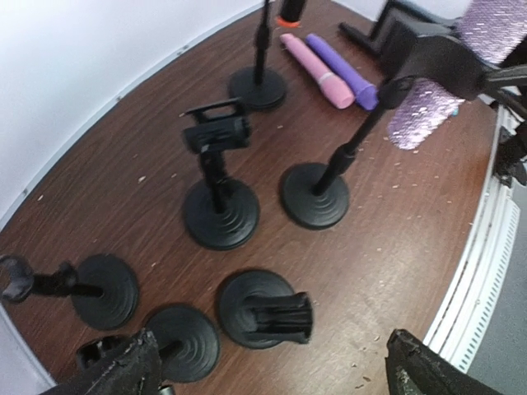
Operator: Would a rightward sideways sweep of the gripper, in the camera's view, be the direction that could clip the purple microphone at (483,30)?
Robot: Yes.
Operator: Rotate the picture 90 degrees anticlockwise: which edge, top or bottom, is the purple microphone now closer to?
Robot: Top.
